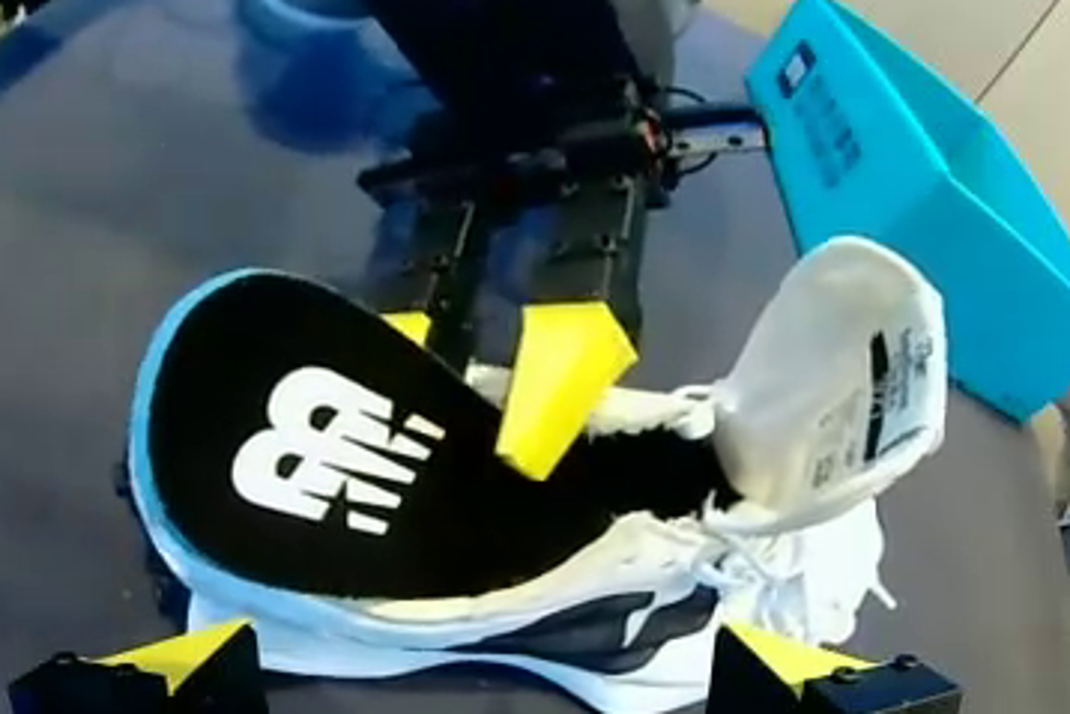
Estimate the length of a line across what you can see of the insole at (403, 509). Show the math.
True span ≈ 5.3 cm
Edge pixels: (368, 595), (458, 377)
Apparent span = √((458 - 368)² + (595 - 377)²) = 236 px
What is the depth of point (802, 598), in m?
0.192
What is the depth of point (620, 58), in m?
0.157
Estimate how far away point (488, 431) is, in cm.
15.4
